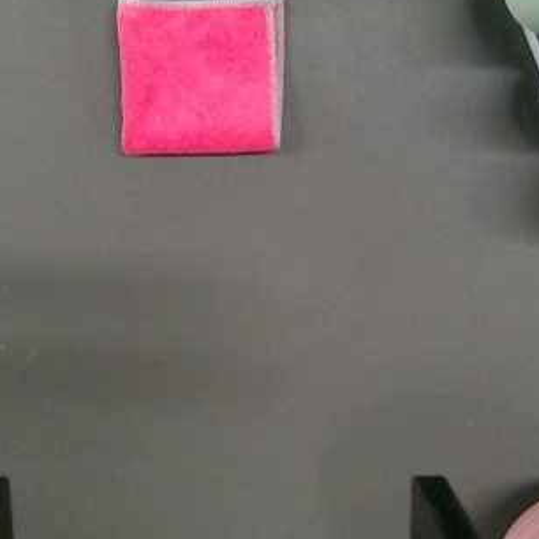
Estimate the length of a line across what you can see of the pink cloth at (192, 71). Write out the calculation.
Physical span ≈ 11.9 cm
Opposite edges: (122, 71), (282, 71)
Span in the image = 282 - 122 = 160 px
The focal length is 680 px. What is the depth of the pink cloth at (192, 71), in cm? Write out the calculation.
Depth = focal length · physical span / span in the image = 680 · 11.9 / 160 = 50.6 cm
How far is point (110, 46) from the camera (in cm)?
52.3
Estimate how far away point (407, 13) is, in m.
0.51
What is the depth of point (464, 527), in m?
0.12
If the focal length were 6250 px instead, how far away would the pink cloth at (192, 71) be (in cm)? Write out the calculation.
Depth = focal length · physical span / span in the image = 6250 · 11.9 / 160 = 464.8 cm
